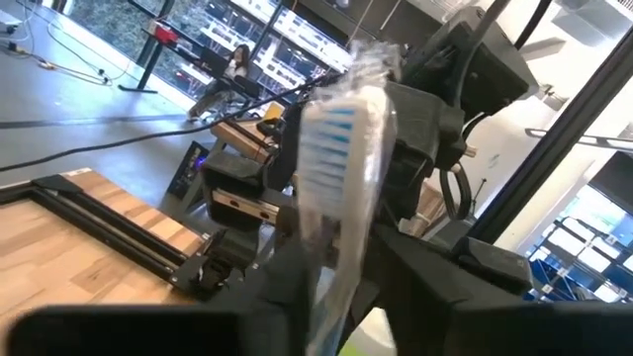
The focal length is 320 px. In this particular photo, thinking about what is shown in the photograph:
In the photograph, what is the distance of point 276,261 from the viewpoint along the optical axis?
77 millimetres

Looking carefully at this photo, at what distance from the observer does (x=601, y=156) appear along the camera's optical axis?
3567 mm

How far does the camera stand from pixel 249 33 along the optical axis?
171.77 inches

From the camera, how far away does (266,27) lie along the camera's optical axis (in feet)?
14.236

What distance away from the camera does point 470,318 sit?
5.3 cm

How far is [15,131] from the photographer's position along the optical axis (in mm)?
2168

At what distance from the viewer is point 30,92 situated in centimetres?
271.5

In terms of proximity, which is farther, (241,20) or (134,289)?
(241,20)

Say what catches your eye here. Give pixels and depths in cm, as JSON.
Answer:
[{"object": "wrapped blue-bristled toothbrush", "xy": [341, 148], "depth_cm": 6.5}]

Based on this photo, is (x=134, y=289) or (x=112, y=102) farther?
(x=112, y=102)

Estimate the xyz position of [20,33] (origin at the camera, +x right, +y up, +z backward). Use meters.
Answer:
(-3.327, 1.651, -3.547)

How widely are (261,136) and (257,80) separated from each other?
8.805ft

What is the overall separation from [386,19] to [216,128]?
3344mm

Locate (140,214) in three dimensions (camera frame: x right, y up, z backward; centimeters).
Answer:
(-40.7, -7.6, -73.0)

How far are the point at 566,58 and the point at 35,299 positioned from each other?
15.621ft

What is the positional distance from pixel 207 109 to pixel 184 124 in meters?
0.432

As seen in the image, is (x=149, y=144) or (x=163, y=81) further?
(x=163, y=81)

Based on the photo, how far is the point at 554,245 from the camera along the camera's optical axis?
3.773 metres
